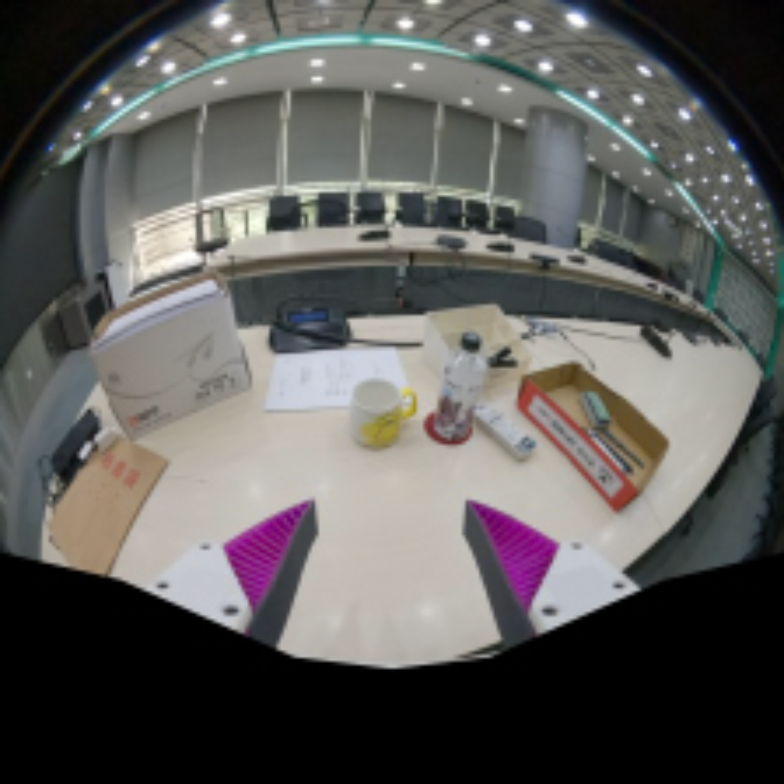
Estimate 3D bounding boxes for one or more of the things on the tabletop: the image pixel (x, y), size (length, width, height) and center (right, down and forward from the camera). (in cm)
white mug: [379, 407]; [16.4, 9.8, 8.7]; [-1.2, 2.0, 54.3] cm

